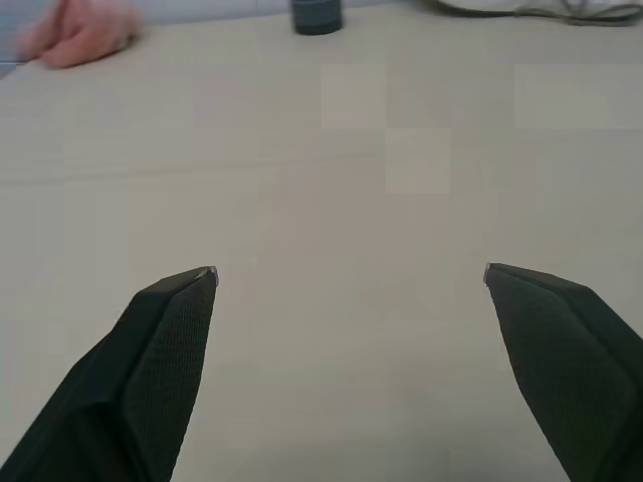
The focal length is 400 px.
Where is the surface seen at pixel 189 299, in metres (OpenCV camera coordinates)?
(-0.028, 0.012, 0.083)

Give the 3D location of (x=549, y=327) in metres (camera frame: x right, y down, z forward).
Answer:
(0.044, 0.016, 0.076)

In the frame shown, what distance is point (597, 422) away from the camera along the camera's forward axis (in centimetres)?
6.4

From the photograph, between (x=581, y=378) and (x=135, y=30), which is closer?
(x=581, y=378)

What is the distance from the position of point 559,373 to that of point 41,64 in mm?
635

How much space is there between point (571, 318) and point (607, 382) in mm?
12

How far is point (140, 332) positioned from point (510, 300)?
7.8 centimetres

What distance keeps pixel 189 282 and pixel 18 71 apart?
1.901 feet

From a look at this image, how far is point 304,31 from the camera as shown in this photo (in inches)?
19.16

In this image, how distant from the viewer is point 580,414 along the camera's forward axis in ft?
0.223

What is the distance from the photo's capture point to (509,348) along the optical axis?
92 millimetres

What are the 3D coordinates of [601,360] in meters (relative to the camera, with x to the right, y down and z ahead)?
(0.044, 0.019, 0.063)

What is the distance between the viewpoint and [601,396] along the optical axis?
0.063 metres

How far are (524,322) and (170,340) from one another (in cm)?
7.2

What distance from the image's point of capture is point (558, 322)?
0.241ft

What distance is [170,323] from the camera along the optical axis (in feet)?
0.237

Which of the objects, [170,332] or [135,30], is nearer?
[170,332]

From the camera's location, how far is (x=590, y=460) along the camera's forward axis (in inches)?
2.60

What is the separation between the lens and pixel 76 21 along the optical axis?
459 mm

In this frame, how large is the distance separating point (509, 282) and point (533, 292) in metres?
0.010
